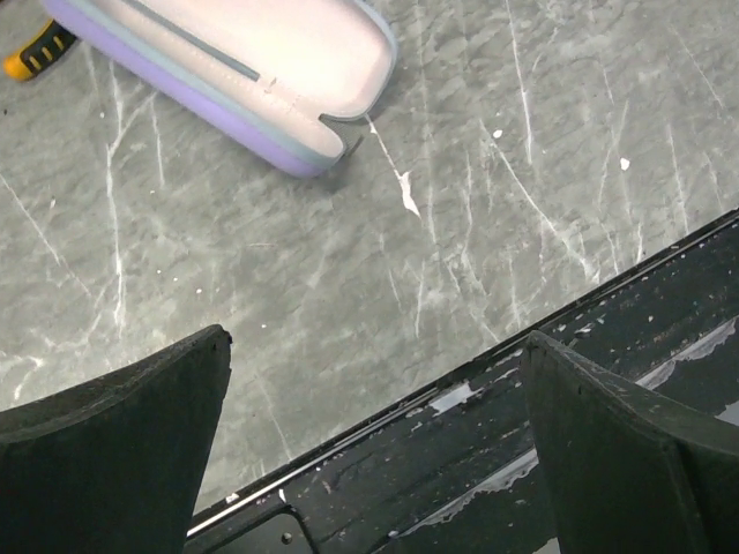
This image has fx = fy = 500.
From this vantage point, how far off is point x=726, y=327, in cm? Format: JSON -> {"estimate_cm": 36.3}
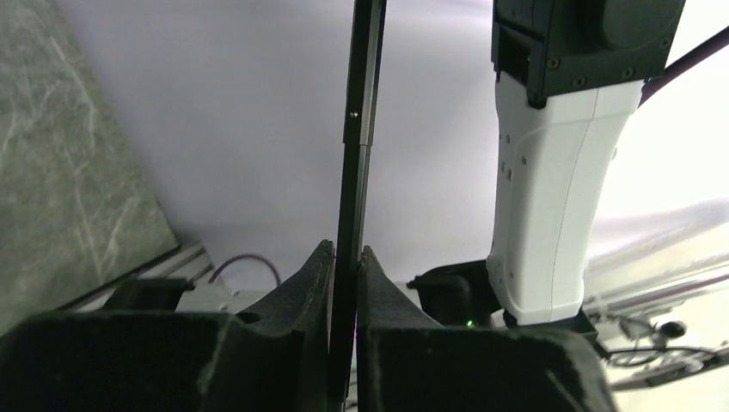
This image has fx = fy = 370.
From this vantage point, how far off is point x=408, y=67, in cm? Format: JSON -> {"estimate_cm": 50.5}
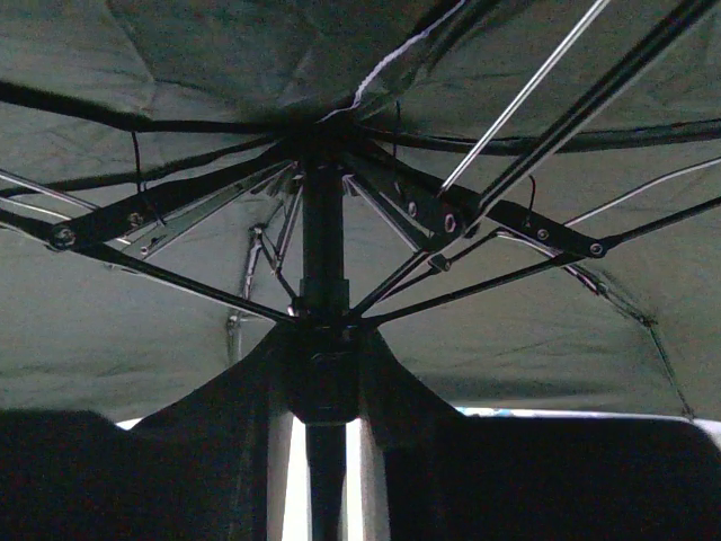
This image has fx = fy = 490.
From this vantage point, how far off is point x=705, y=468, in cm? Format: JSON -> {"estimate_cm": 3.3}
